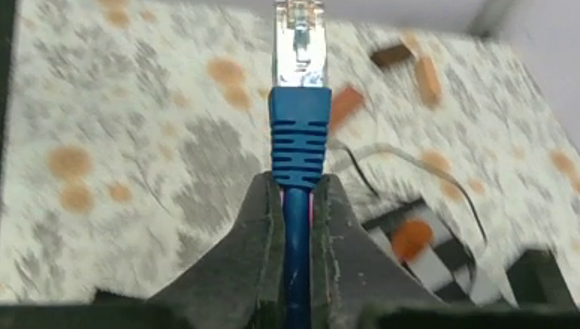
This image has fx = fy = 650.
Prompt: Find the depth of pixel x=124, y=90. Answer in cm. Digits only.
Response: 67.7

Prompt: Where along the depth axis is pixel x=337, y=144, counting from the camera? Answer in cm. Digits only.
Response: 72.7

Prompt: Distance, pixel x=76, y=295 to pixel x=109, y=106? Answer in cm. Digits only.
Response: 20.8

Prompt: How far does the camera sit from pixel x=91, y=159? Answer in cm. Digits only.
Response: 60.9

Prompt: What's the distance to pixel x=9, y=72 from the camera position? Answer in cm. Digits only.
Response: 64.5

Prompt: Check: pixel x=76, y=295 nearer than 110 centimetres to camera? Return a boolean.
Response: true

